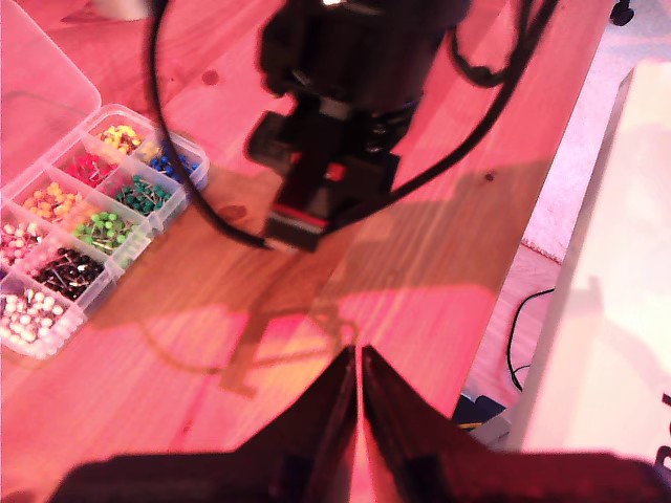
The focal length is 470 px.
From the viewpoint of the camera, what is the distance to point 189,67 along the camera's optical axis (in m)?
0.30

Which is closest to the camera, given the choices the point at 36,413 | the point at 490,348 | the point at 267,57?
the point at 267,57

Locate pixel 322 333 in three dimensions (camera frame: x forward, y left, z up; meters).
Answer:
(0.236, 0.010, -0.038)

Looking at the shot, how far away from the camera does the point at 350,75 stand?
0.509 ft

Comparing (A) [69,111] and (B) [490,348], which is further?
(B) [490,348]

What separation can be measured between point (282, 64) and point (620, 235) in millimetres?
231

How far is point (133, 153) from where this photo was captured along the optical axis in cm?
25.1

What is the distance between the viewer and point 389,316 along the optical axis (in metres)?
0.25

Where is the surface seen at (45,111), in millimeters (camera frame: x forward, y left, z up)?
(265, 165, 81)

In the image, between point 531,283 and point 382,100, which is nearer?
point 382,100

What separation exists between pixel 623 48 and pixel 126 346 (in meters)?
2.25

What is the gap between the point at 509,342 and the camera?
1.17 metres

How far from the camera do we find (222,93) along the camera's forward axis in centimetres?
29.6

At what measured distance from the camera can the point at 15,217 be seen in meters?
0.22

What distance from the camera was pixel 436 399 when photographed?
0.762 feet

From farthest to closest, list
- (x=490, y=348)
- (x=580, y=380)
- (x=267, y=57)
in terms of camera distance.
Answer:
(x=490, y=348) > (x=580, y=380) > (x=267, y=57)

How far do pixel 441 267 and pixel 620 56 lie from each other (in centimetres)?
206.7

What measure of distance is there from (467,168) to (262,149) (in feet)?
0.56

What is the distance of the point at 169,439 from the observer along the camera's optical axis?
0.20 metres

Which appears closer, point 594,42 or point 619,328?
point 619,328

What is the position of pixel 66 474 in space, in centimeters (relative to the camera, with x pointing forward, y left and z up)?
(18.8, 10.9, -8.6)

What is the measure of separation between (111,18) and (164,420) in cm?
25.8

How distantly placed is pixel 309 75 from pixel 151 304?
0.435 ft
